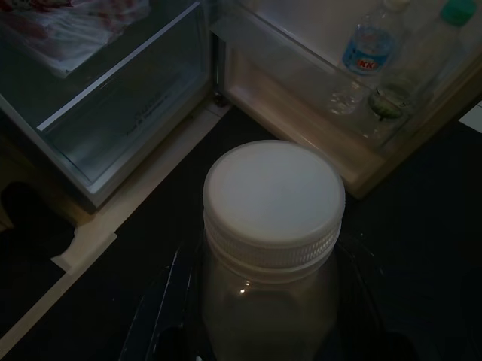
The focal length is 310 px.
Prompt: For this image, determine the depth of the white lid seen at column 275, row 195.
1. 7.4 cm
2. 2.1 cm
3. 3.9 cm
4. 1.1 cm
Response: 1

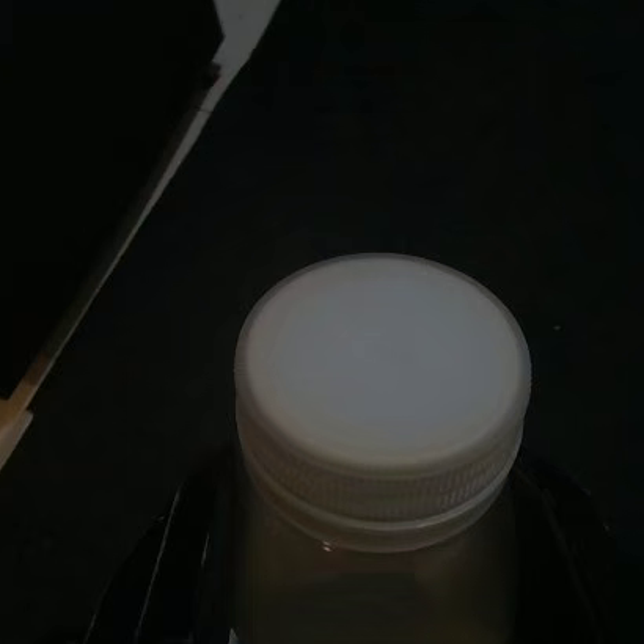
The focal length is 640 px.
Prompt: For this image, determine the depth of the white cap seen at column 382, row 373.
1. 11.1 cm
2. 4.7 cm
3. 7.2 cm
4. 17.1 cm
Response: 3

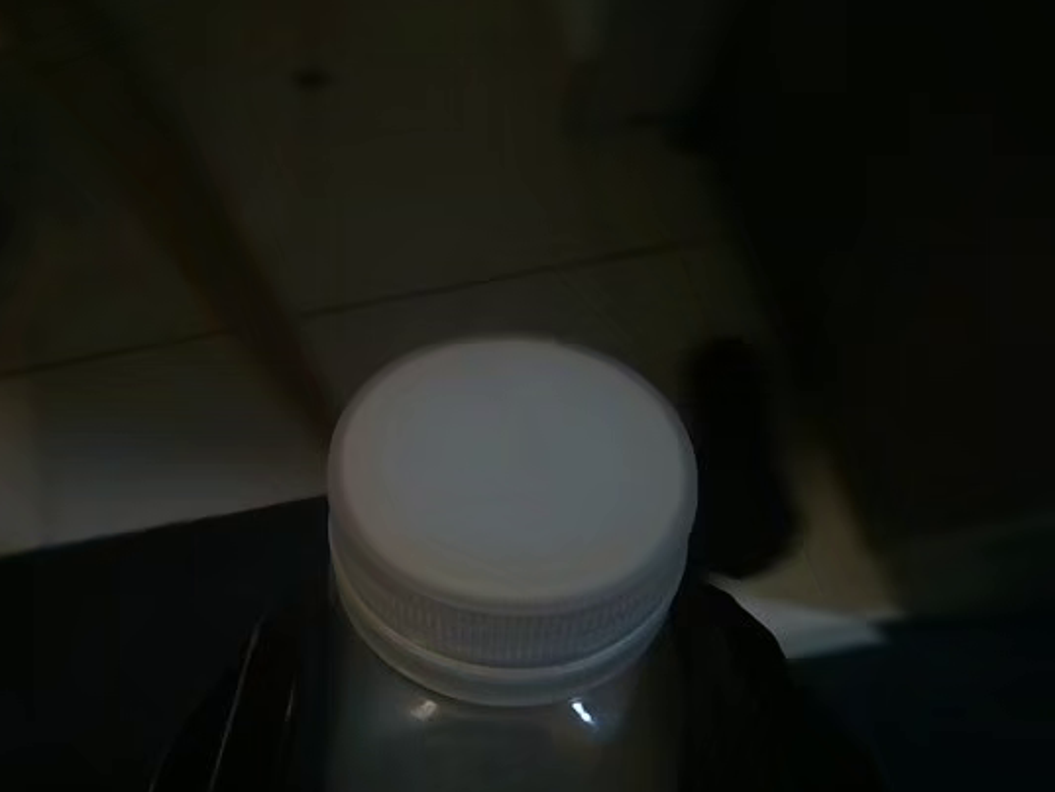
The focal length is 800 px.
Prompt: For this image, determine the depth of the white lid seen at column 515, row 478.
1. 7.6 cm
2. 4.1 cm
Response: 1

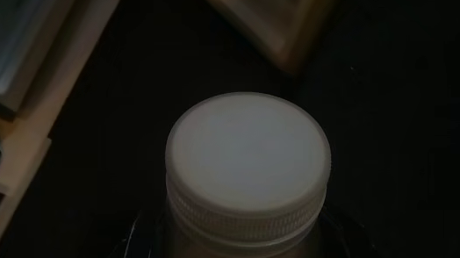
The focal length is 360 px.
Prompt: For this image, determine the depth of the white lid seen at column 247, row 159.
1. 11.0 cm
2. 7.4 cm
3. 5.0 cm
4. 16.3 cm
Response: 2

